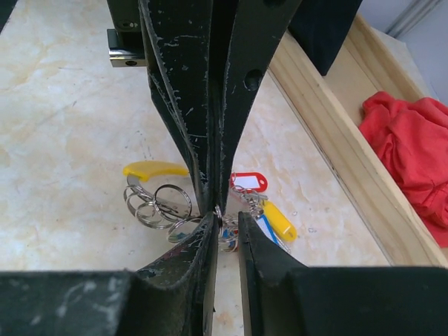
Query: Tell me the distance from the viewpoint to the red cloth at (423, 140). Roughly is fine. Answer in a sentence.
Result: The depth is 332 millimetres.
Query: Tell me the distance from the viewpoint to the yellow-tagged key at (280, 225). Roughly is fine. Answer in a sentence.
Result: The depth is 278 millimetres.
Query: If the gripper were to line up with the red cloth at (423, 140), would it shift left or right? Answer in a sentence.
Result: For the red cloth at (423, 140), it's right.
